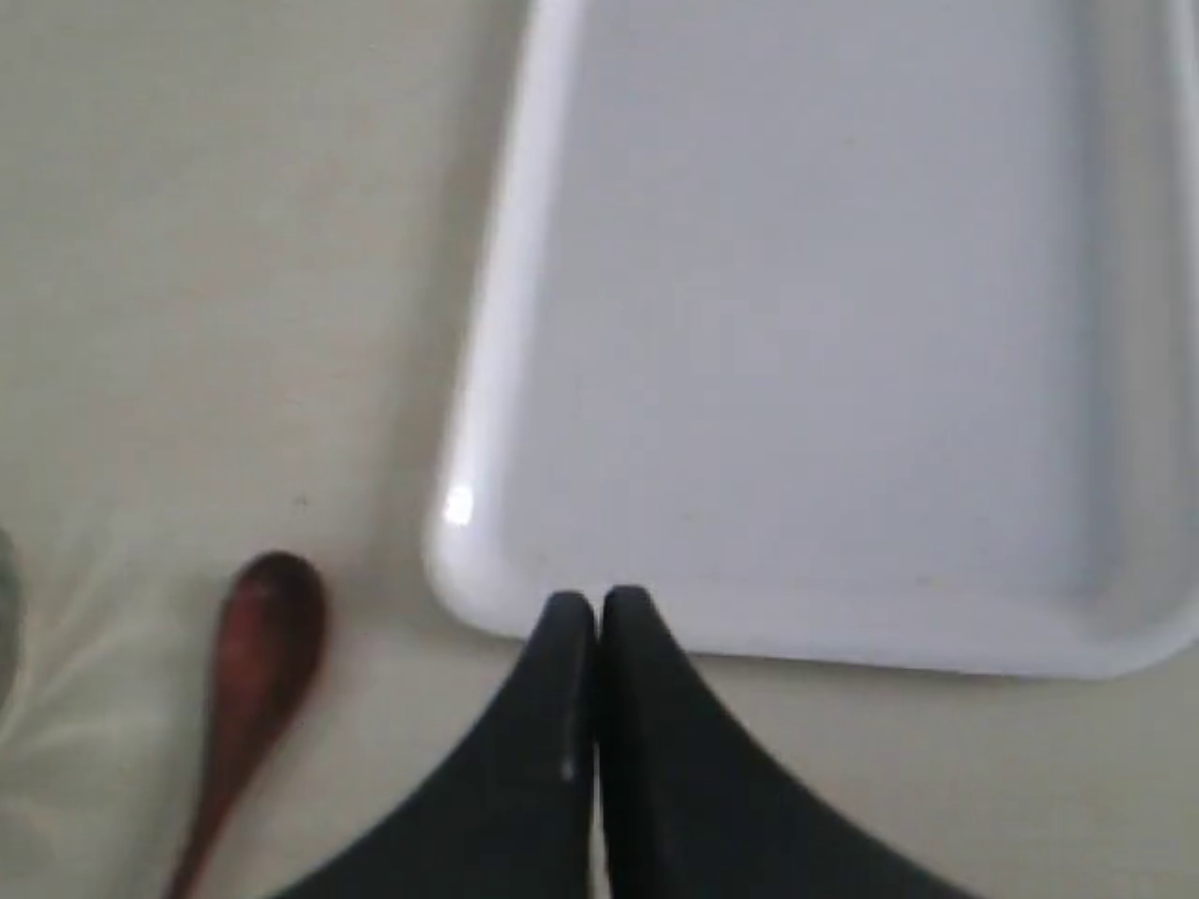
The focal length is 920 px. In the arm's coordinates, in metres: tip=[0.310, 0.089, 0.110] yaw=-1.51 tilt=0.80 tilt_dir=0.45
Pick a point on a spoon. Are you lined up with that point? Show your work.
Spoon: pixel (268, 654)
Going straight down, the gripper lands at: (764, 710)
Gap right in the image ≈ -0.140 m
Gap up in the image ≈ 0.017 m
Image right, in the arm's axes = (cos(yaw), sin(yaw)) = (cos(-1.51), sin(-1.51)) = (0.061, -0.998)
Image up, in the arm's axes = (-sin(yaw), cos(yaw)) = (0.998, 0.061)
Move = gap right * image right + gap up * image up = -0.140 * (0.061, -0.998) + 0.017 * (0.998, 0.061) = (0.008, 0.141) m
Goal = tip + move = (0.310, 0.089) + (0.008, 0.141) = (0.318, 0.230) m
Length of the move = sqrt(0.008^2 + 0.141^2) = 0.141 m
Lined up (within 0.02 m)? 0.141 >= 0.02, so no
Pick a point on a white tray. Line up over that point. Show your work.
White tray: pixel (827, 369)
Going straight down, the gripper lands at: (764, 710)
Gap right in the image ≈ 0.022 m
Gap up in the image ≈ 0.091 m
Image right, in the arm's axes = (cos(yaw), sin(yaw)) = (cos(-1.51), sin(-1.51)) = (0.061, -0.998)
Image up, in the arm's axes = (-sin(yaw), cos(yaw)) = (0.998, 0.061)
Move = gap right * image right + gap up * image up = 0.022 * (0.061, -0.998) + 0.091 * (0.998, 0.061) = (0.092, -0.016) m
Goal = tip + move = (0.310, 0.089) + (0.092, -0.016) = (0.402, 0.073) m
Length of the move = sqrt(0.092^2 + (-0.016)^2) = 0.093 m
Lined up to begin with (within 0.02 m)? 0.093 >= 0.02, so no
